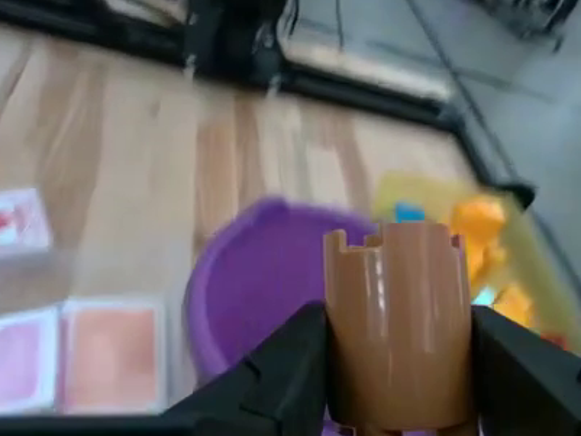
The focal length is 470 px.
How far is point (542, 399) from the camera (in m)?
0.069
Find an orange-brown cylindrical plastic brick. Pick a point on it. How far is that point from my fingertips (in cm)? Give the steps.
Where the fingertips would meet: pixel (400, 322), depth ≈ 10.9 cm
Orange-brown cylindrical plastic brick: pixel (399, 300), depth ≈ 8.9 cm
Forward = object depth - fingertip depth = 8.9 - 10.9 = -2.0 cm
Right of the fingertips ≈ -0.2 cm
Down from the fingertips ≈ -0.8 cm
Distance = √(forward² + right² + down²) = √((-2.0)² + (-0.2)² + (-0.8)²) = 2.2 cm
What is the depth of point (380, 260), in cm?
9.1
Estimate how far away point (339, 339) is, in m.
0.092
